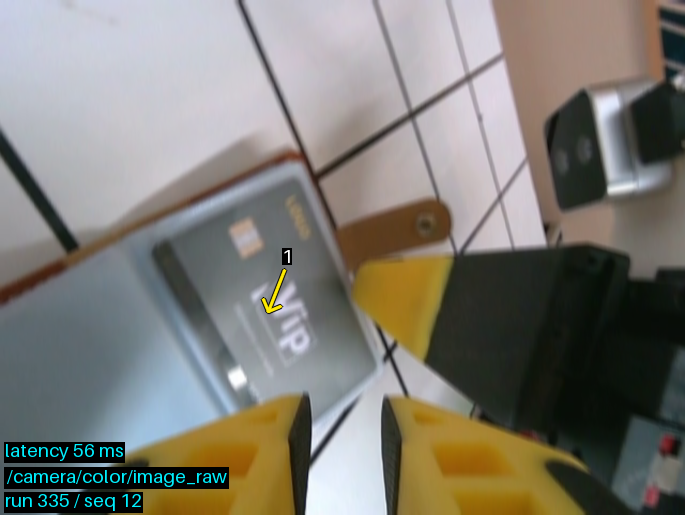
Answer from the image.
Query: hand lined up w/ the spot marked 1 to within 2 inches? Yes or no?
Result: yes
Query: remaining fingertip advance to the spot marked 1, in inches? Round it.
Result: approx. 2 inches
